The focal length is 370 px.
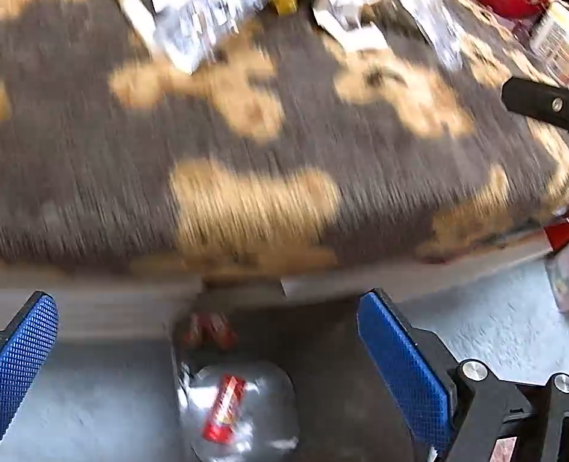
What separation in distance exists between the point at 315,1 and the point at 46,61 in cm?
20.2

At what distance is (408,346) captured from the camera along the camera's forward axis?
0.086 m

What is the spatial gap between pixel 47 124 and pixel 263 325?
0.254 meters

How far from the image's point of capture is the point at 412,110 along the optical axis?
233mm

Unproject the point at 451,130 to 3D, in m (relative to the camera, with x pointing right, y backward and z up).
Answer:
(0.120, -0.236, 0.066)

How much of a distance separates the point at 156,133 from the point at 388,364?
0.141 m

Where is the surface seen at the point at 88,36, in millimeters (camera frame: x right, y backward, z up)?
(-120, -186, 123)

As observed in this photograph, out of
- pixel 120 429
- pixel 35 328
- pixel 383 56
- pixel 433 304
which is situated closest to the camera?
pixel 35 328

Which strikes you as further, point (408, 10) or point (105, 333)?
point (105, 333)

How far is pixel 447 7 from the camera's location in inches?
15.39

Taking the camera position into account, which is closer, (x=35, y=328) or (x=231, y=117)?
(x=35, y=328)

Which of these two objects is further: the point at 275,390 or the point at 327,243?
the point at 275,390

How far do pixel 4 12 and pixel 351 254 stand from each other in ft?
1.008

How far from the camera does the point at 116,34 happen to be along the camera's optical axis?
19.3 cm

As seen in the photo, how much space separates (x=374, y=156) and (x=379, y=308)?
0.385 feet

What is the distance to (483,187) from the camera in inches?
8.85

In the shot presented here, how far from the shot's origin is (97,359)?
44.2cm

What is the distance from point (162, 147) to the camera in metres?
0.162

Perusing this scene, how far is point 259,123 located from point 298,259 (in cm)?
8.3

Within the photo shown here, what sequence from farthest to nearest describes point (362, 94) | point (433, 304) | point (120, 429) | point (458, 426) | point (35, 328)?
point (433, 304), point (120, 429), point (362, 94), point (35, 328), point (458, 426)

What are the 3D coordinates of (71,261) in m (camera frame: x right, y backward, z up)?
(-0.097, -0.152, -0.017)

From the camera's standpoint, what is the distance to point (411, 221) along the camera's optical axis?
8.46 inches

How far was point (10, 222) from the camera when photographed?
0.128 metres
